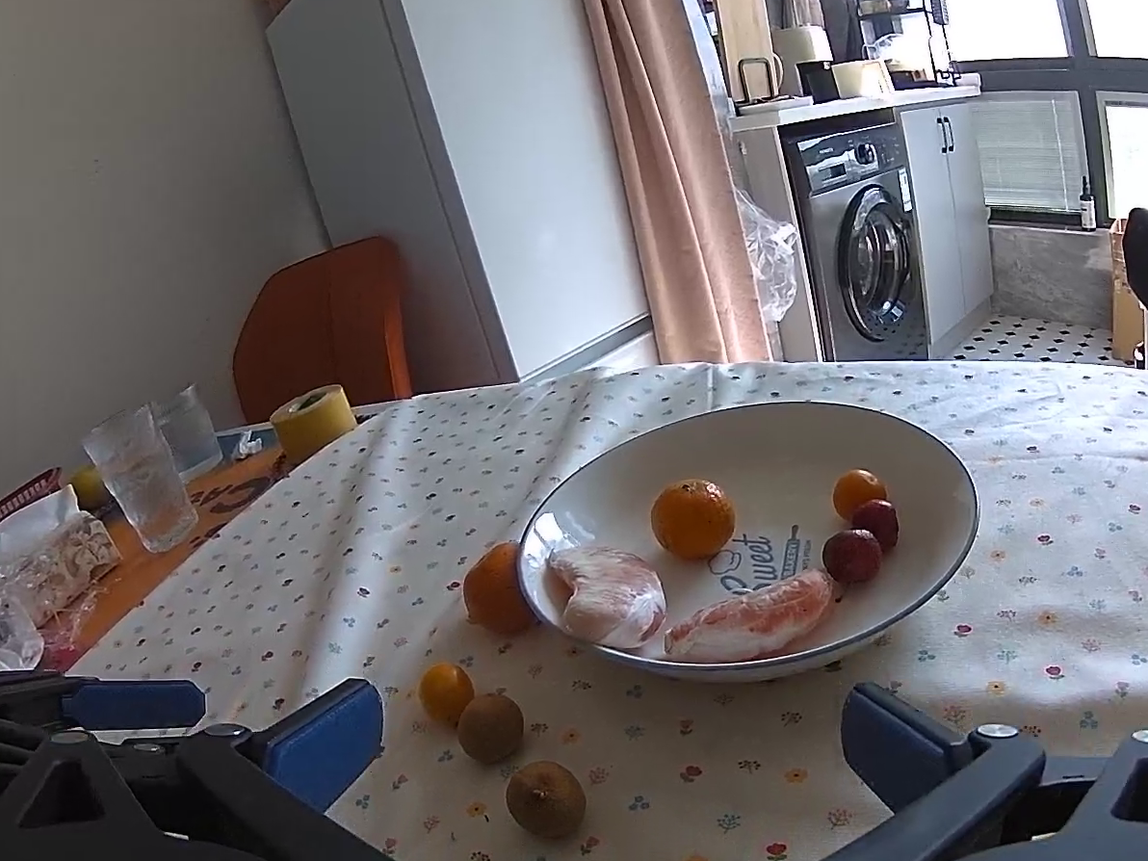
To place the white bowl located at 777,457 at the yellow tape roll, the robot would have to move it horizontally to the left in the image.
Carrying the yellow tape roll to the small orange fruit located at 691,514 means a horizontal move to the right in the frame.
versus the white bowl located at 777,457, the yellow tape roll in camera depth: farther
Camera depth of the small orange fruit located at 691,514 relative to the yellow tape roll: closer.
